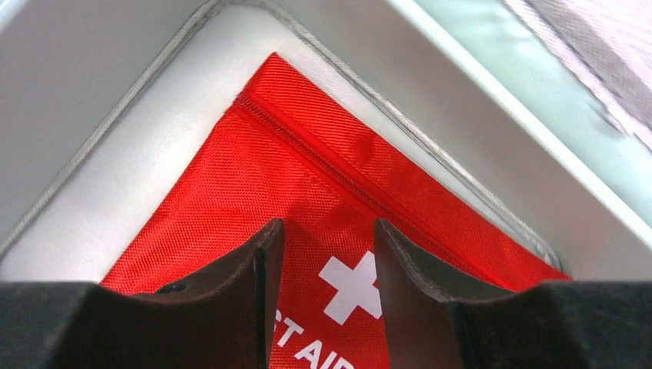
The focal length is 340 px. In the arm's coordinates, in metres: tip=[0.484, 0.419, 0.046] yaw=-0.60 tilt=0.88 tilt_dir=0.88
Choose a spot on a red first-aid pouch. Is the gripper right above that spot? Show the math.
Red first-aid pouch: pixel (291, 163)
Going straight down, the gripper lands at: (327, 223)
Error right in the image ≈ -0.016 m
Error up in the image ≈ 0.028 m
Image right, in the arm's axes = (cos(yaw), sin(yaw)) = (cos(-0.60), sin(-0.60)) = (0.825, -0.565)
Image up, in the arm's axes = (-sin(yaw), cos(yaw)) = (0.565, 0.825)
Move = error right · image right + error up · image up = -0.016 · (0.825, -0.565) + 0.028 · (0.565, 0.825) = (0.003, 0.032) m
New position = tip + move = (0.484, 0.419) + (0.003, 0.032) = (0.487, 0.451) m
Length of the move = √(0.003² + 0.032²) = 0.032 m
Lined up (within 0.02 m)? 0.032 ≥ 0.02, so no
